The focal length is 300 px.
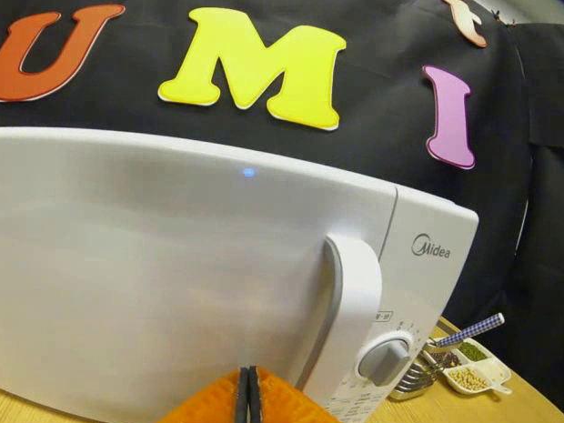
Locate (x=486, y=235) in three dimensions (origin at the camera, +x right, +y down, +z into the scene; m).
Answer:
(0.585, 0.055, 0.681)

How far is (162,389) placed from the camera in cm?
12.4

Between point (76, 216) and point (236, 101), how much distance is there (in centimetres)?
46.1

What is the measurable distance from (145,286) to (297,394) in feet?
0.274

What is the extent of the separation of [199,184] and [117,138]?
39 millimetres

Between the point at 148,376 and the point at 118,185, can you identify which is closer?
the point at 118,185

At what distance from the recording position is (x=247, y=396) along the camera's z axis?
97 mm

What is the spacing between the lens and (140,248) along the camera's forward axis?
10.6cm

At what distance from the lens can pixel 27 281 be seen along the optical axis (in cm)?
9.6

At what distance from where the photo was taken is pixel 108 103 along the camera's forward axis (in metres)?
0.428

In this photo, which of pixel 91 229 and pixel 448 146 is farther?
pixel 448 146

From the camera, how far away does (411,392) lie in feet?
0.812

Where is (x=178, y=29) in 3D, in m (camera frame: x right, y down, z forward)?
(-0.191, -0.424, 0.449)

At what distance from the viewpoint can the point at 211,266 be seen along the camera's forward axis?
114 mm

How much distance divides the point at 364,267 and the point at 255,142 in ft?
1.458

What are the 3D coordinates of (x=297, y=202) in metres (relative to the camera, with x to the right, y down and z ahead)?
(0.006, -0.004, 0.116)

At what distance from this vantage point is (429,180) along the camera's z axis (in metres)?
0.601

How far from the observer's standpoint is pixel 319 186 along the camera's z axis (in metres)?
0.117

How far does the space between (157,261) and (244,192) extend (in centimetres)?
4.7

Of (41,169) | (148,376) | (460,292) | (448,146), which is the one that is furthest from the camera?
(460,292)

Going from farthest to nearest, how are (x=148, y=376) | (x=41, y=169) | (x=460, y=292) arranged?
(x=460, y=292) → (x=148, y=376) → (x=41, y=169)

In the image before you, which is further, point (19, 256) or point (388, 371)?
point (388, 371)
